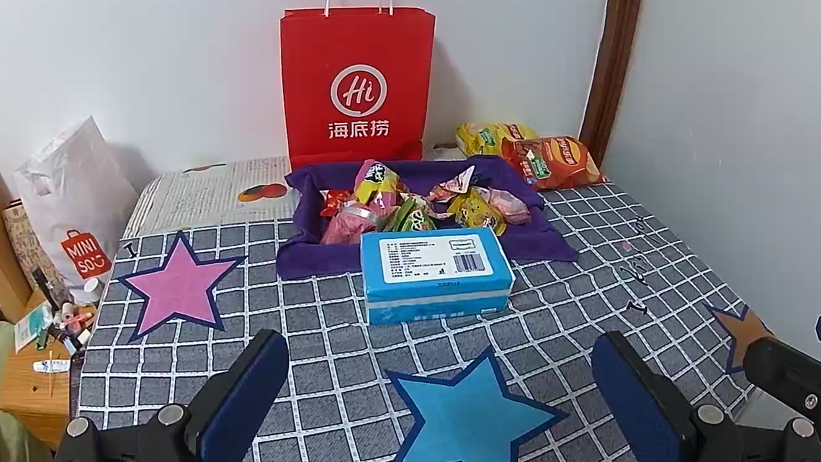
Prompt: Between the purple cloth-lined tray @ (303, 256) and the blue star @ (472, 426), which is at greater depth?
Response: purple cloth-lined tray

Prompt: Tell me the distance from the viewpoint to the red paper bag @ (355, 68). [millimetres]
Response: 511

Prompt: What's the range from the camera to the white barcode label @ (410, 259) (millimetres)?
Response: 398

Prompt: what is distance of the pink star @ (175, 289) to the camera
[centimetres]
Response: 38.3

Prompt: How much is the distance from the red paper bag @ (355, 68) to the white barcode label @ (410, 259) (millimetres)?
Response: 300

